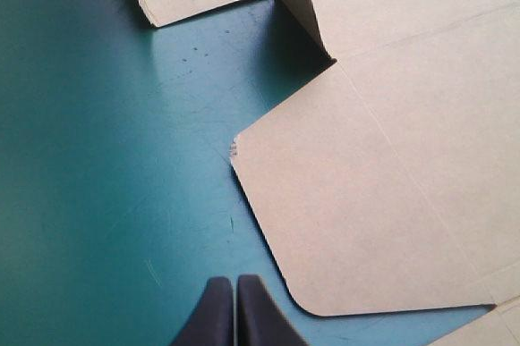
what sideways move puts the gripper in line with the box at pixel column 369, row 206?
(A) left: 83 mm
(B) right: 83 mm
(B) right: 83 mm
The box at pixel column 369, row 206 — how far ahead of the fingertips along the approach axis?
(A) 620 mm
(B) 144 mm
(C) 70 mm
(D) 299 mm
(B) 144 mm
